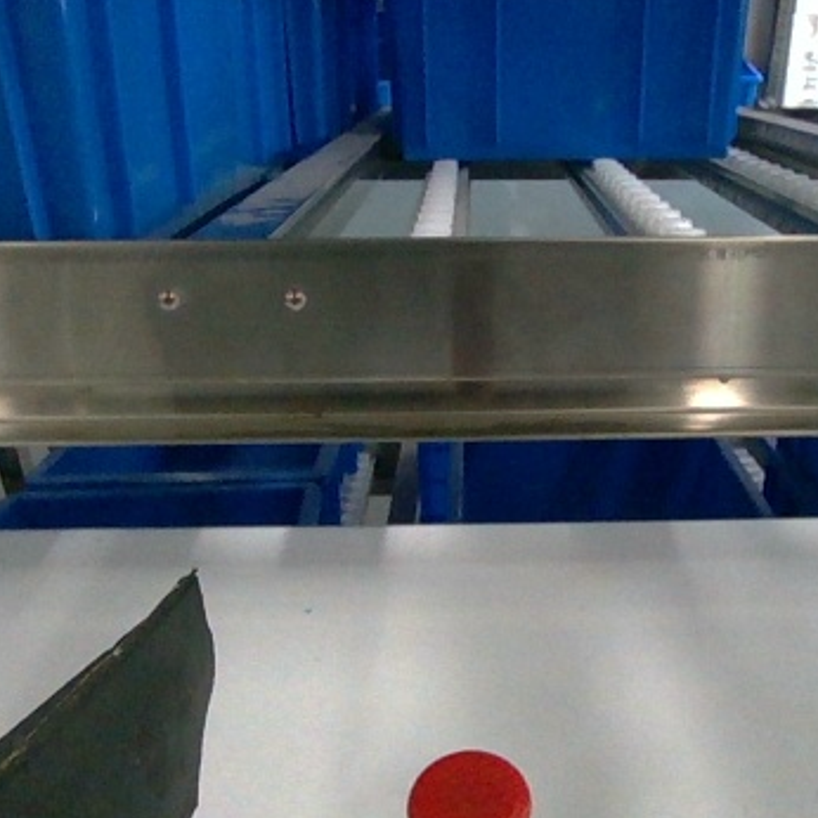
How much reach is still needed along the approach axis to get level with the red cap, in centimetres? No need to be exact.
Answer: 12 cm.
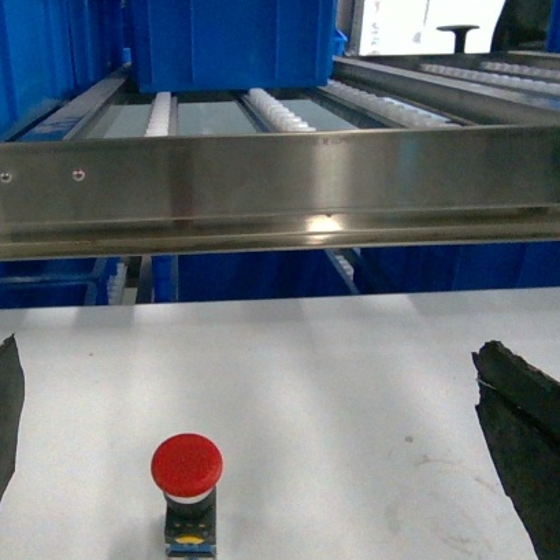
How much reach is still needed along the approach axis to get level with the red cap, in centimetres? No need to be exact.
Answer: 12 cm.
